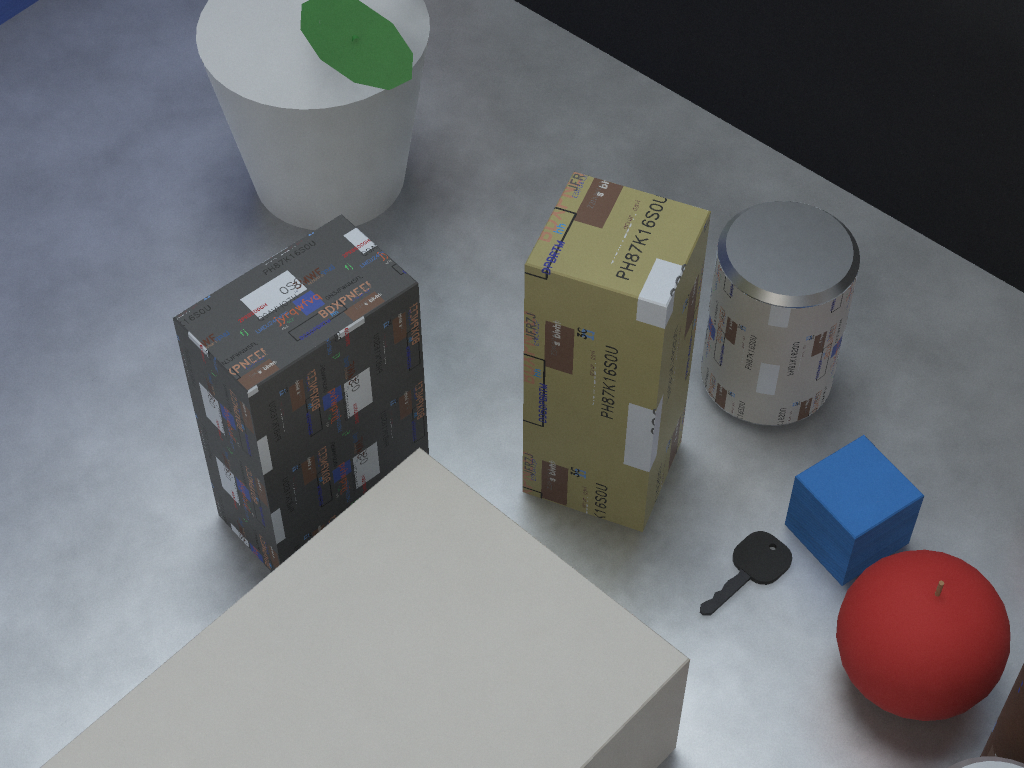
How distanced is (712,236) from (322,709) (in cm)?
42.6

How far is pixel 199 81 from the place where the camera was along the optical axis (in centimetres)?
116.5

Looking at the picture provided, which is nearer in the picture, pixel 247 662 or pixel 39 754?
pixel 247 662

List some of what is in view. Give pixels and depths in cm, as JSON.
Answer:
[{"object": "can", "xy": [778, 311], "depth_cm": 91.4}, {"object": "box", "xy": [305, 385], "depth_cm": 82.9}]

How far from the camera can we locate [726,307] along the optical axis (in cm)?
93.8

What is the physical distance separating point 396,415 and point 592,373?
0.106 metres

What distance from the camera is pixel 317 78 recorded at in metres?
0.993

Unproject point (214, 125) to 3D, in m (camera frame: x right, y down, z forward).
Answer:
(-0.189, -0.164, 1.140)

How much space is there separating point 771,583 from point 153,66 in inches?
21.26

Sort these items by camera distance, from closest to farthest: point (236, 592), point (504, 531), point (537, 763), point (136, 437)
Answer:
point (537, 763) → point (504, 531) → point (236, 592) → point (136, 437)

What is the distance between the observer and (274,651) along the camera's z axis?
2.648ft

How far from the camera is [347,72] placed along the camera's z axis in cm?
87.7

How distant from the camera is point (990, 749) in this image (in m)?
0.817

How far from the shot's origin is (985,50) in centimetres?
117.3

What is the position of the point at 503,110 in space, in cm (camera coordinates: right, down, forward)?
(-0.5, -17.5, 114.9)

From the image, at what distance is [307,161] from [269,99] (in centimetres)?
5.1

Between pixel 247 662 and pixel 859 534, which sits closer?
pixel 247 662

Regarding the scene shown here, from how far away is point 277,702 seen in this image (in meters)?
0.792
